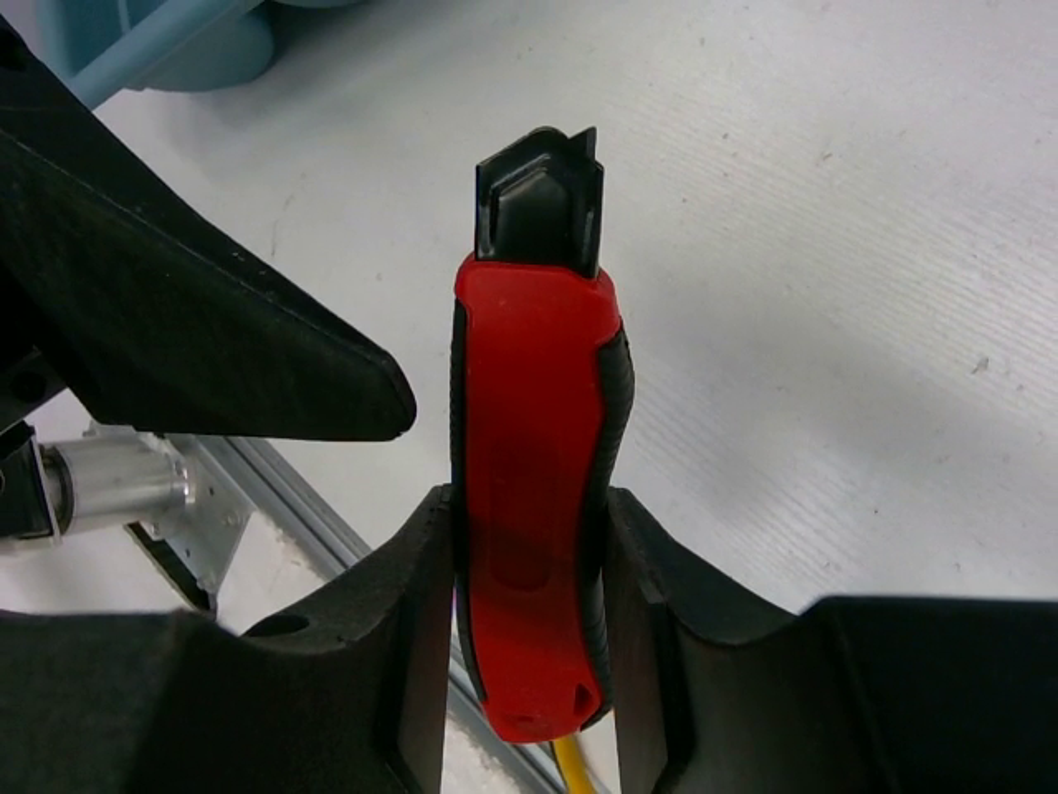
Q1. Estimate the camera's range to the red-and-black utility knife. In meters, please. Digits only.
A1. 0.113

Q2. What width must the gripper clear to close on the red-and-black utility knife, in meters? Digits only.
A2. 0.032

